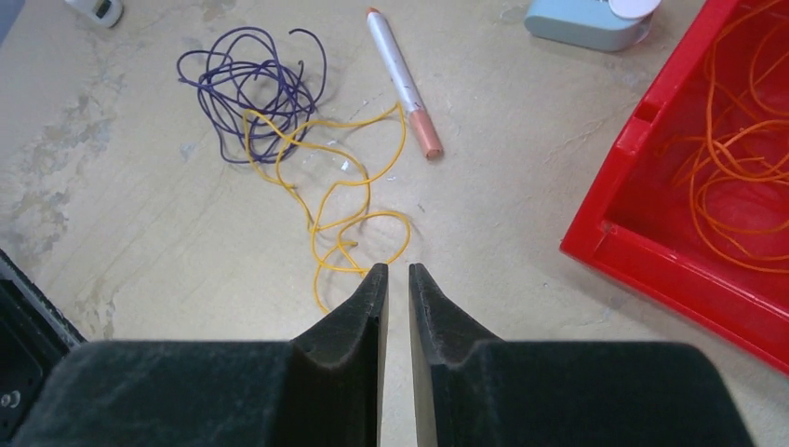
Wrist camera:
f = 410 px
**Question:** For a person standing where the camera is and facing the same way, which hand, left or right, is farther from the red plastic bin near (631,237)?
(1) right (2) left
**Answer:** (2) left

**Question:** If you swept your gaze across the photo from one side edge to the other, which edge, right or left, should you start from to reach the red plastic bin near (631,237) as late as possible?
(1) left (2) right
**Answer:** (1) left

